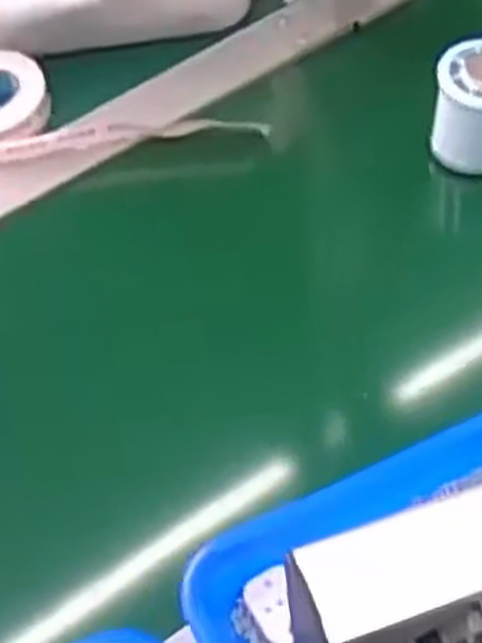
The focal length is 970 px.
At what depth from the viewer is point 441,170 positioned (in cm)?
66.0

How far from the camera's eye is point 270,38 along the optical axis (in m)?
0.720

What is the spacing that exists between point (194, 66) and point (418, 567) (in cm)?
48.0

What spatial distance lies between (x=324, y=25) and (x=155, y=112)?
0.134 meters

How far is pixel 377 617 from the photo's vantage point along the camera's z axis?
0.324 metres

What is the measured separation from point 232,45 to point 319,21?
0.063 metres

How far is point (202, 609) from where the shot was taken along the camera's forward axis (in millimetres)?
456

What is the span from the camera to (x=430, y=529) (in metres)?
0.343

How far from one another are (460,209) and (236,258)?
11.62 inches

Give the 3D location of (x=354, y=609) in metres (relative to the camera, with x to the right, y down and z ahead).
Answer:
(0.039, 0.099, 0.324)

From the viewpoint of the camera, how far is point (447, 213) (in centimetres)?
68.3

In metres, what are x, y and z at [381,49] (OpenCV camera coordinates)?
(0.130, -0.242, 0.933)

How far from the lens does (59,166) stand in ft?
2.195

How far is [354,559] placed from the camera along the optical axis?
0.337 meters

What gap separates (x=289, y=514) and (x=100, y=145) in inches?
11.81

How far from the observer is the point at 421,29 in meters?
0.943

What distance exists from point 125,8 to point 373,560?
1.556 ft

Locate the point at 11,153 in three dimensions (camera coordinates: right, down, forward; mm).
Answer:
(-150, -107, 678)
